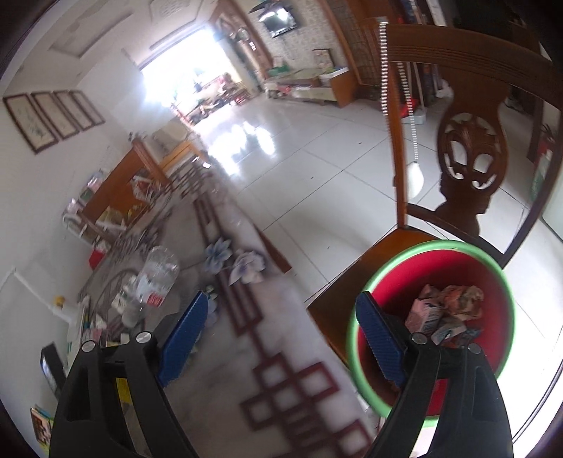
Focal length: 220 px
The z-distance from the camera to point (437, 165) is 107.8 centimeters.
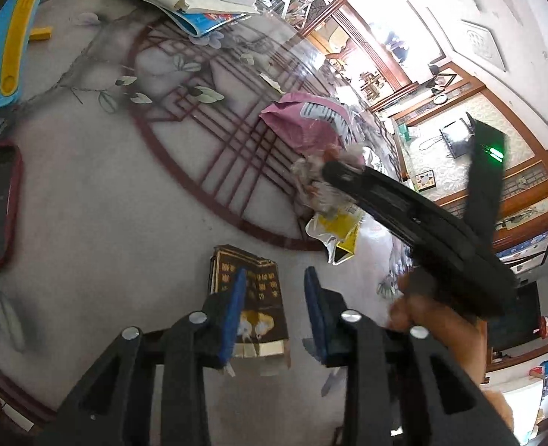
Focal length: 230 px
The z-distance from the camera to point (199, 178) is 17.3 centimeters.
